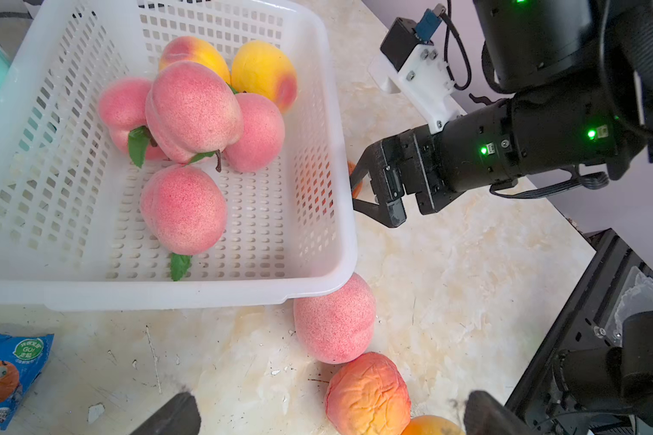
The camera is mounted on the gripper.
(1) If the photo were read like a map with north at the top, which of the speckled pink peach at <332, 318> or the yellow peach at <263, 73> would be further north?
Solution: The yellow peach.
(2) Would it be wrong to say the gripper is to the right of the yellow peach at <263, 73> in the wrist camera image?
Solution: No.
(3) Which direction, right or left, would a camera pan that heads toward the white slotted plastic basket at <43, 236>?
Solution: Left.
